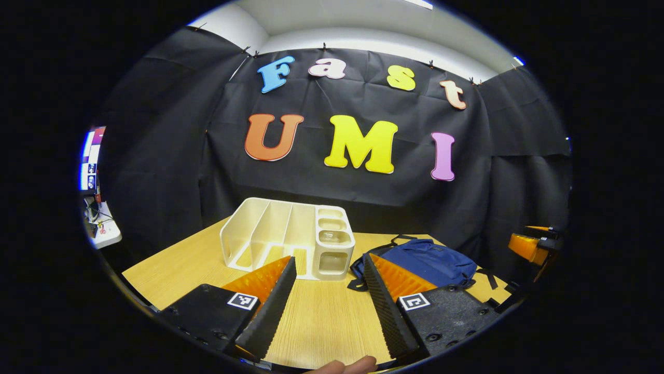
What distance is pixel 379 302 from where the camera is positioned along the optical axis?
7.8 cm

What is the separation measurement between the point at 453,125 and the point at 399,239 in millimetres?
783

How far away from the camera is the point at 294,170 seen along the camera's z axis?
753 mm

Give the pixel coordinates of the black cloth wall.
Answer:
(155, 156)

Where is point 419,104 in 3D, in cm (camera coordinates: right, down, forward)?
(50.4, -54.4, 71.7)

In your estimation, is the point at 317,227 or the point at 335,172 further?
the point at 335,172

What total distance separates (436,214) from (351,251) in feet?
2.186

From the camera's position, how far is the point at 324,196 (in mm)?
770

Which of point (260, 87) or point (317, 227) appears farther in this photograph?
point (260, 87)

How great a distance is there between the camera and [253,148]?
728mm

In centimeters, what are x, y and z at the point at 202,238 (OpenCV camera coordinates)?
(-47.7, 20.7, 44.3)

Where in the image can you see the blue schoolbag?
(428, 261)

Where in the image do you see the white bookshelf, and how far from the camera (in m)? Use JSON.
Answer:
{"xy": [288, 237], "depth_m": 0.530}

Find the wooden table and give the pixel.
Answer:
[176, 259]

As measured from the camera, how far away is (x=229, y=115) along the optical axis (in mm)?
692

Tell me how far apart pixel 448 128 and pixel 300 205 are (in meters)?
0.904

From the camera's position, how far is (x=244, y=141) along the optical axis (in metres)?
0.720

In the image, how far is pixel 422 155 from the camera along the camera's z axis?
73.4cm

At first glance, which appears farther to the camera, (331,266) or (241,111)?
(241,111)

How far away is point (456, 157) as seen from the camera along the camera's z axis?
694mm

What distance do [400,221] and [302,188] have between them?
1.751 ft
